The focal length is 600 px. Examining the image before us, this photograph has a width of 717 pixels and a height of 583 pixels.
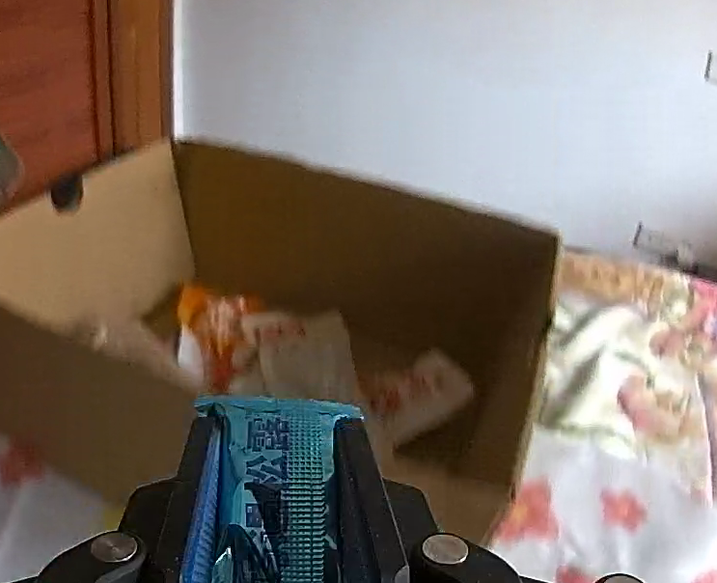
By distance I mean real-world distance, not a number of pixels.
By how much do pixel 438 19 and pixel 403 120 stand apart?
363 millimetres

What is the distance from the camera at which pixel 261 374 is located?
379mm

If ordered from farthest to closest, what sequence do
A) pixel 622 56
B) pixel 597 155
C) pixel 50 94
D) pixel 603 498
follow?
pixel 597 155
pixel 622 56
pixel 50 94
pixel 603 498

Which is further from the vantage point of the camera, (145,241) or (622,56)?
(622,56)

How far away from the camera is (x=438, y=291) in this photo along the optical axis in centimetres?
41.4

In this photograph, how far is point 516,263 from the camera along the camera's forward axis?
1.258ft

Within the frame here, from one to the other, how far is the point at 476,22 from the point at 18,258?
66.81 inches

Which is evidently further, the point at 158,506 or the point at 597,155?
the point at 597,155

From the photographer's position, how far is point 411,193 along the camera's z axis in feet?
1.283

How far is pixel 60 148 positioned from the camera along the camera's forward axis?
102.9 centimetres

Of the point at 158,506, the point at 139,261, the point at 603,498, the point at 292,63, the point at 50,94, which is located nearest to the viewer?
the point at 158,506

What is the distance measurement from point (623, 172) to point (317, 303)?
1.603 meters

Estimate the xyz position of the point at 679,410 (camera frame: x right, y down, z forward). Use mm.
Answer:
(504, 183, 817)

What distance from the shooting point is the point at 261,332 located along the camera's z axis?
0.412 metres

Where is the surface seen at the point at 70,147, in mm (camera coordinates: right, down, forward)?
(-564, -289, 1058)

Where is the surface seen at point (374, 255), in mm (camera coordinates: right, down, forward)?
(12, -25, 420)

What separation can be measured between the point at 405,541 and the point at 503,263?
0.323m

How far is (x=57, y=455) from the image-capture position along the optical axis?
0.940 ft

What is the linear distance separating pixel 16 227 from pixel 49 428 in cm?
12.4

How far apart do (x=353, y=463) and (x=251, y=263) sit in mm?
375

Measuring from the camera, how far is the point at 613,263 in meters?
1.113

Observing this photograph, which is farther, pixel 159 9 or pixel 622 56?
pixel 159 9

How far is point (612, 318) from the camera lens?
99.0cm
